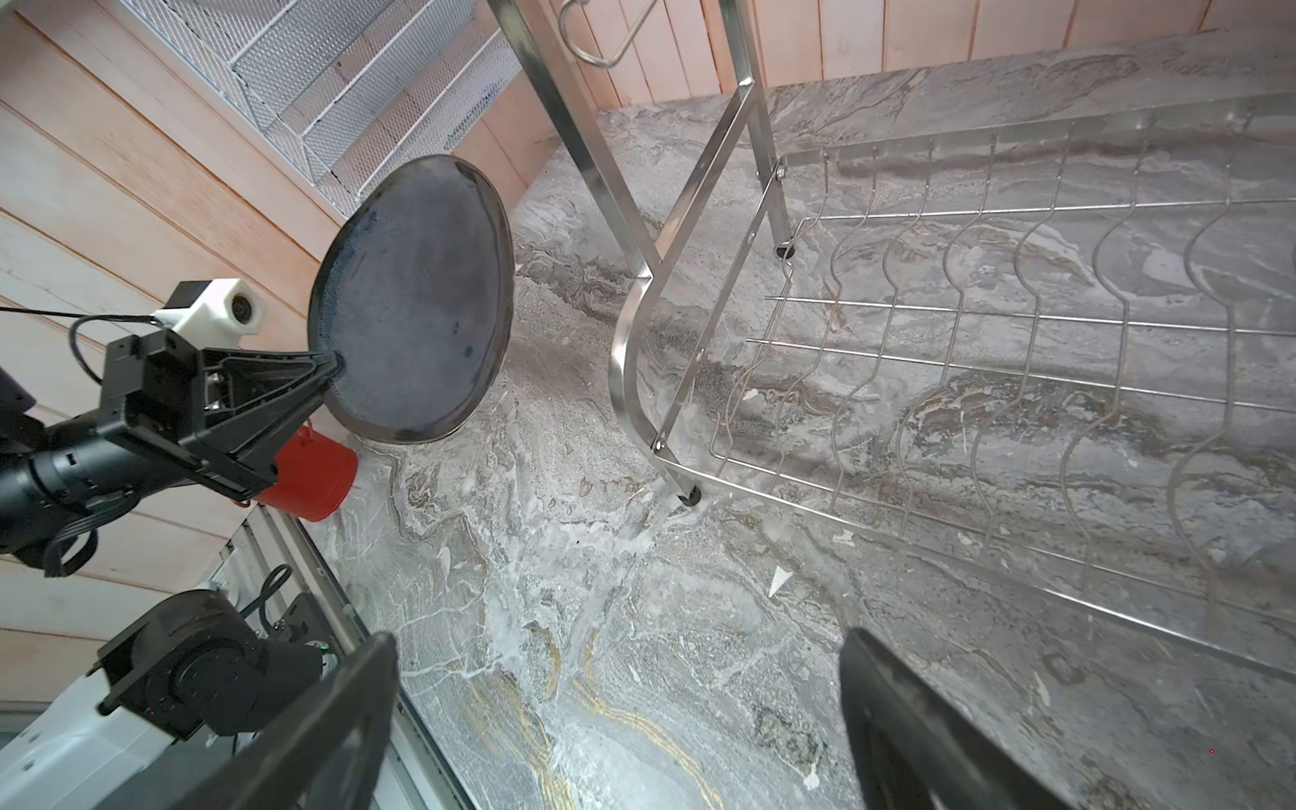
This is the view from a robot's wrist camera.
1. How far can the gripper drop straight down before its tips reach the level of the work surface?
The tips are 8.7 in up.
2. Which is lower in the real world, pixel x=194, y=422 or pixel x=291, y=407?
It's pixel x=291, y=407.
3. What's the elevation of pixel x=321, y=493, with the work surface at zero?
Its height is 1.0 in.
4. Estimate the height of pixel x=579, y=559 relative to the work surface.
Its height is 0.0 in.
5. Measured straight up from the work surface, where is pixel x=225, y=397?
It's 8.4 in up.
